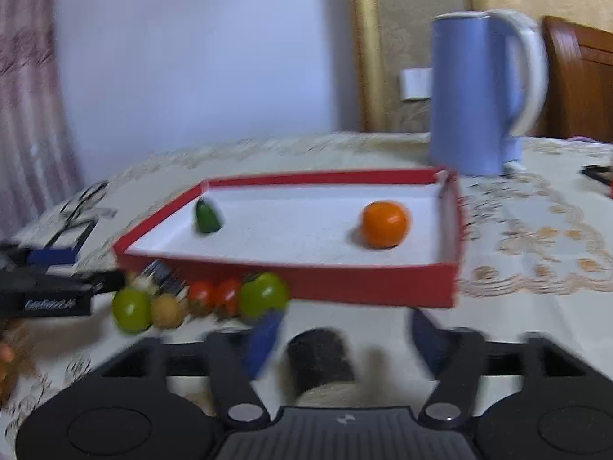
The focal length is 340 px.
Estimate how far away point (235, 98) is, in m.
1.01
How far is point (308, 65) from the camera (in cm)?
97.1
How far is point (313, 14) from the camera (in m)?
0.89
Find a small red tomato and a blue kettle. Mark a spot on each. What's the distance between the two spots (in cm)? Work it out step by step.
Small red tomato: pixel (227, 291), depth ≈ 22.1 cm
Blue kettle: pixel (489, 56), depth ≈ 36.8 cm
Gap across the image ≈ 38.4 cm
Depth gap = 36.8 - 22.1 = 14.7 cm
Total distance = √(gap across the image² + depth gap²) = √(38.4² + 14.7²) = 41.1 cm
